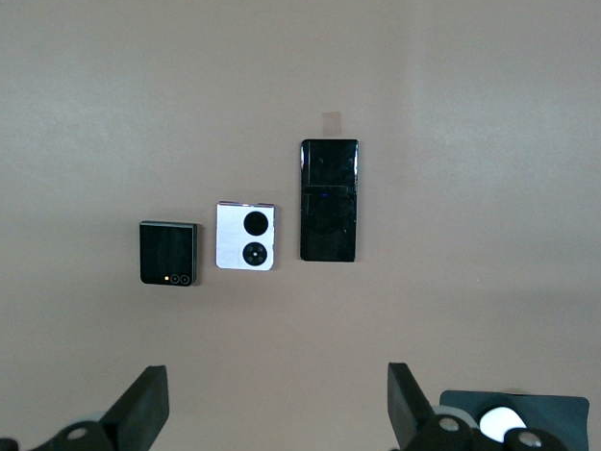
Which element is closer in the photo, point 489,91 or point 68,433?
point 68,433

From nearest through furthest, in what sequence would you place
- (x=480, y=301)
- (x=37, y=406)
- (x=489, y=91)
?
(x=489, y=91), (x=480, y=301), (x=37, y=406)

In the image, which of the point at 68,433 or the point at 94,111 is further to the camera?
the point at 94,111

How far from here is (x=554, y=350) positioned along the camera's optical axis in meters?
0.498

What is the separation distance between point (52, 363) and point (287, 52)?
53.8 cm

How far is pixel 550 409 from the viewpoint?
0.508 meters

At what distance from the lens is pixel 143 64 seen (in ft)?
1.550

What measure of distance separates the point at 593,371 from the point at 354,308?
33.9 cm

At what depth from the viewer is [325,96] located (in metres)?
0.471

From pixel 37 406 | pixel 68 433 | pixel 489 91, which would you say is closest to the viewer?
pixel 68 433

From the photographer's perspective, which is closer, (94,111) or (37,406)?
(94,111)

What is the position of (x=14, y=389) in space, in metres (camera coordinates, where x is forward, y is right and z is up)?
(0.535, -0.413, -0.238)

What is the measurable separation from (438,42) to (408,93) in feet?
0.227

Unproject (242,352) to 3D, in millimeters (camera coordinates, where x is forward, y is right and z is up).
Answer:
(517, -81, -177)

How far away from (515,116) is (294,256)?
331mm

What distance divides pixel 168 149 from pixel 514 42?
452 millimetres

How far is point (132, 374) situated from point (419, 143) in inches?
19.92

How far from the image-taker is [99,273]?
511 millimetres

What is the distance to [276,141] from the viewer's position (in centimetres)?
48.1

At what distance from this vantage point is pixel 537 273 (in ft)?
1.595

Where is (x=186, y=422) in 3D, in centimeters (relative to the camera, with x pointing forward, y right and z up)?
(53.3, -16.6, -28.5)

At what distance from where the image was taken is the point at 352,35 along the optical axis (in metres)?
0.459

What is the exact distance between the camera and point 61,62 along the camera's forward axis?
18.74 inches
